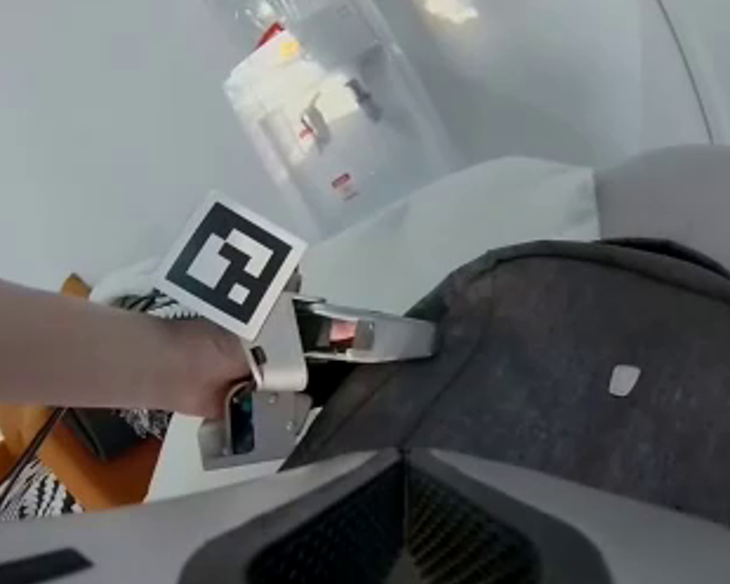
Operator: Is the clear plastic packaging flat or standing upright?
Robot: It is lying flat.
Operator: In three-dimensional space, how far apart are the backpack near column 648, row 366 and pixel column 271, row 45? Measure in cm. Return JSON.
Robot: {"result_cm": 65.3}
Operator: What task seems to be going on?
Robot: Someone seems to be using a hand-held gripper to grasp or move a dark grey bag.
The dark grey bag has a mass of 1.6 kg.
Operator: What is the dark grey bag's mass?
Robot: The dark grey bag's mass is 1.6 kg.
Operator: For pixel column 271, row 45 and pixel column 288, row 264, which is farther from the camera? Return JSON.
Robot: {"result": "pixel column 271, row 45"}
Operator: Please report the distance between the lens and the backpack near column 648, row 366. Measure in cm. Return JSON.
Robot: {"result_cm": 17.7}
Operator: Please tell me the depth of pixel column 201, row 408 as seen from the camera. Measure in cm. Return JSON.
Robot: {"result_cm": 21.7}
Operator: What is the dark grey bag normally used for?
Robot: It is normally used for carrying belongings.
